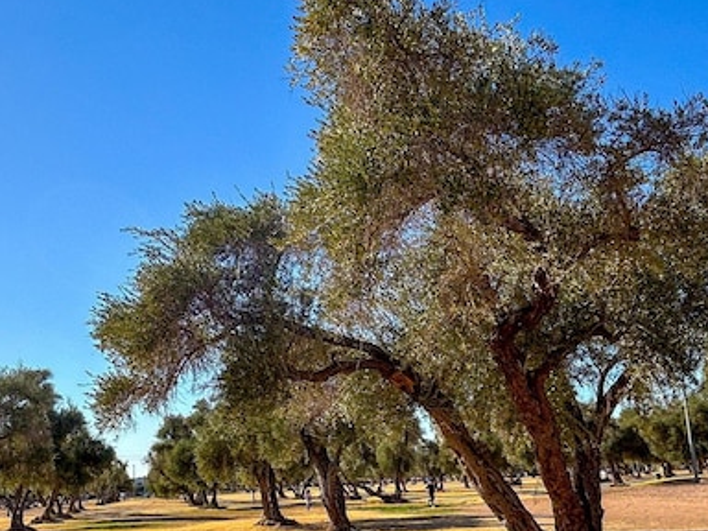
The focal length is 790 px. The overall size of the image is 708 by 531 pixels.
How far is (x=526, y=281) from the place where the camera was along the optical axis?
13241 mm

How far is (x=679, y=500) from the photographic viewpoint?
51240 millimetres

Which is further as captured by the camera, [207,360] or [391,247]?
[207,360]

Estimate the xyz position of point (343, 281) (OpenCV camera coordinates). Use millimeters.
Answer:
(-176, 262, 12779)

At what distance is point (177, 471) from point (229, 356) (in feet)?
221

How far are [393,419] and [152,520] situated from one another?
5096 centimetres

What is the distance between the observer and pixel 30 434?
4189 cm

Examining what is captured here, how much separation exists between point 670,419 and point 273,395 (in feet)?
246

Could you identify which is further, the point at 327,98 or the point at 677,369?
the point at 677,369

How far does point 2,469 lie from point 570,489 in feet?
131

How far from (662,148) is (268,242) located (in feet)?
22.0

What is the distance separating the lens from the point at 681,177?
12.1 metres

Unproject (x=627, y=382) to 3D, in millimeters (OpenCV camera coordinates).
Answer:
(5865, 2543, 17295)

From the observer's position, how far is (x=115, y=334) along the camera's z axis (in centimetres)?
1350

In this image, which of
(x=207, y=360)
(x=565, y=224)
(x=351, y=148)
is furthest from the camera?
(x=207, y=360)

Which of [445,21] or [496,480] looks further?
[496,480]

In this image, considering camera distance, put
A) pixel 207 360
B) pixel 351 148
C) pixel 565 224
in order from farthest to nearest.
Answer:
1. pixel 207 360
2. pixel 565 224
3. pixel 351 148

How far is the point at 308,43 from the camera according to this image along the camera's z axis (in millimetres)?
11251

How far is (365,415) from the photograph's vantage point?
1991 cm

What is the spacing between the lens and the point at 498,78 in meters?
10.8

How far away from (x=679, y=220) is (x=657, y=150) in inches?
42.1

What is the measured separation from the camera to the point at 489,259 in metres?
12.4

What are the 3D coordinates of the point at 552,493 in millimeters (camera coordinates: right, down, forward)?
(3694, 4267, 14754)
